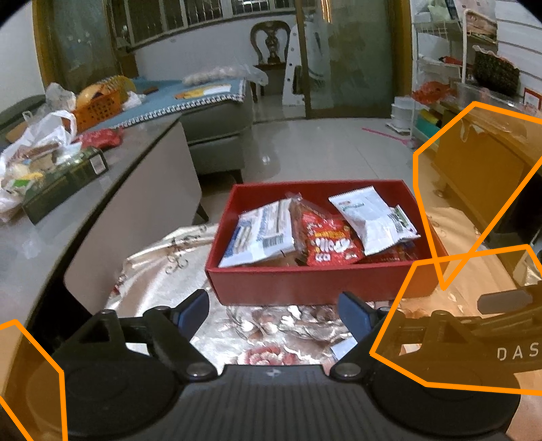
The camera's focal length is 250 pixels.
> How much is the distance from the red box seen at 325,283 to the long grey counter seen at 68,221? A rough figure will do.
Around 37 centimetres, point to point.
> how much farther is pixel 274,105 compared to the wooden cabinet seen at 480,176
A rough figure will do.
155 centimetres, approximately.
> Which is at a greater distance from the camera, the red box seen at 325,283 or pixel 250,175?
I'd go with pixel 250,175.
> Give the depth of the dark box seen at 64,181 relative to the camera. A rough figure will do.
Depth: 32 centimetres.
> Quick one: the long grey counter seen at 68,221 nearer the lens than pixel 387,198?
yes
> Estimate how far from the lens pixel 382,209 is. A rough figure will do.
Around 29 centimetres.
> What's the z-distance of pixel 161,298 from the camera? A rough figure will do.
The depth is 32 centimetres.
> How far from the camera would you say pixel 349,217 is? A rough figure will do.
The depth is 31 centimetres.
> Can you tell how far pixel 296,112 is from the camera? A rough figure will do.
Roughly 182 centimetres from the viewpoint.
